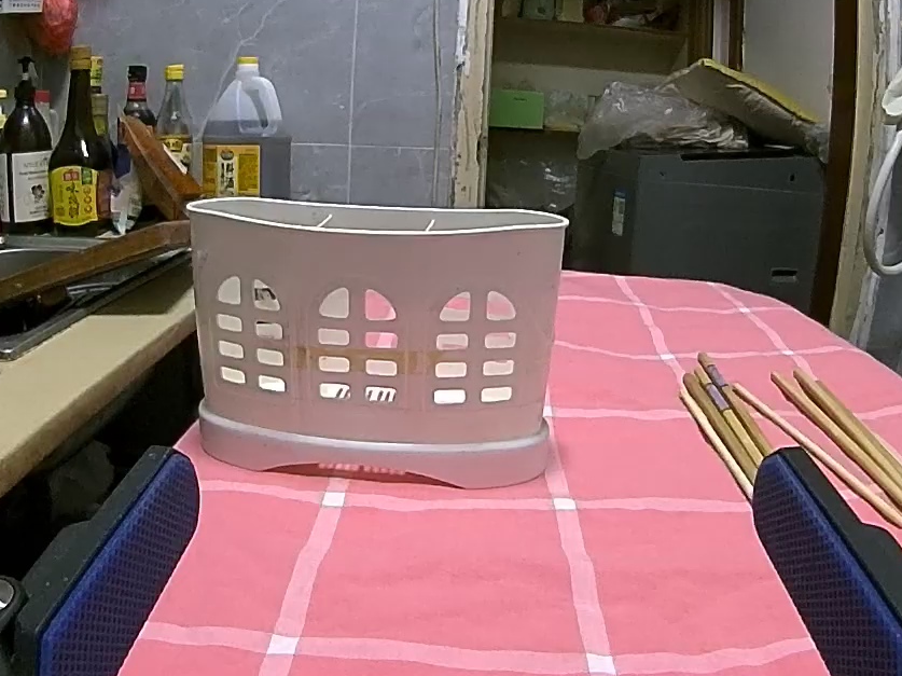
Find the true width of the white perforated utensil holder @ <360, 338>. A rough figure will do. Roughly 18 cm.
